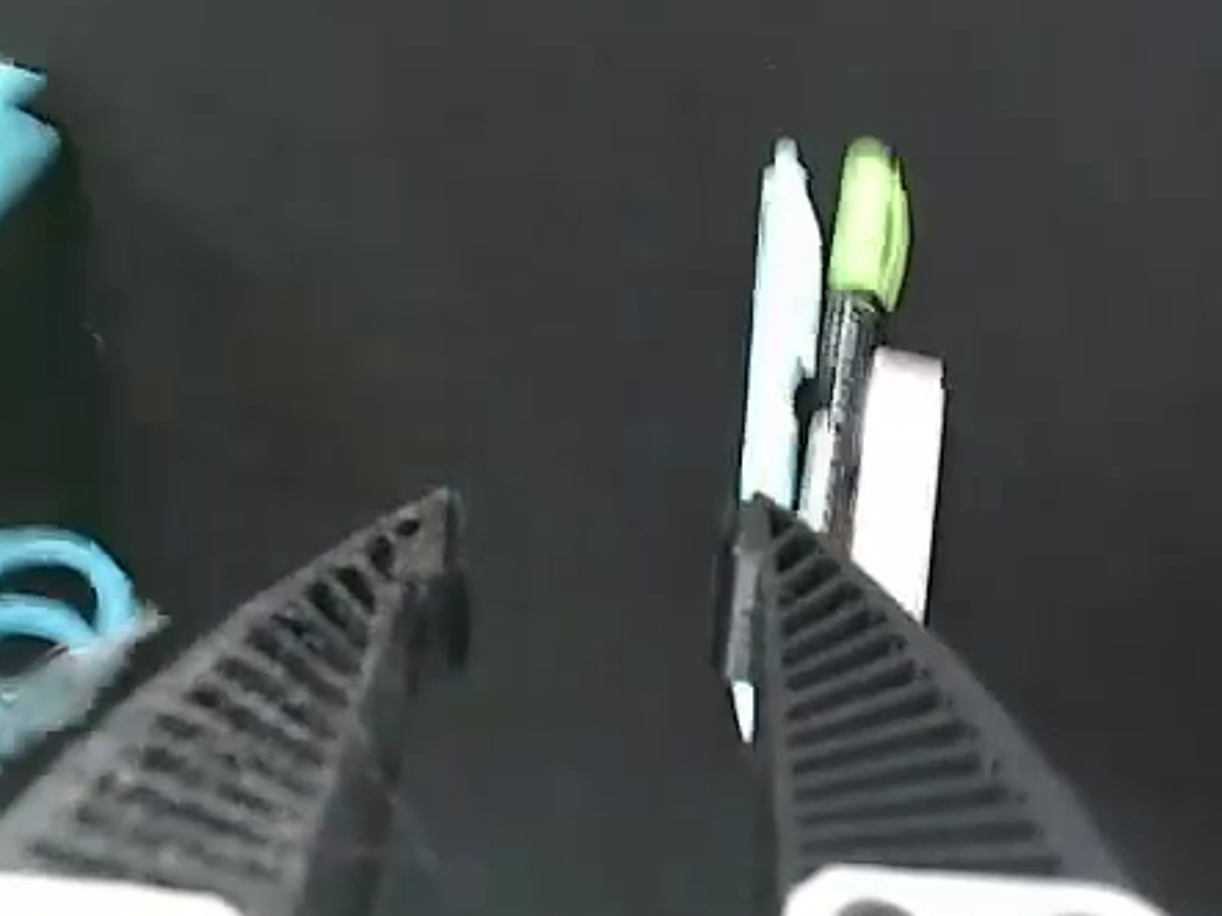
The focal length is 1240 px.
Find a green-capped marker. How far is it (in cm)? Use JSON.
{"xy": [859, 266], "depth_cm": 28.9}
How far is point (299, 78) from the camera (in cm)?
31.7
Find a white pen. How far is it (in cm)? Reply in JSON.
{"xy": [773, 321], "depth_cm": 28.9}
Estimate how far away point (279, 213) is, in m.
0.302
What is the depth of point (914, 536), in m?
0.266
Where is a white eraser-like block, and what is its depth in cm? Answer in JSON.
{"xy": [897, 473], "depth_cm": 27.1}
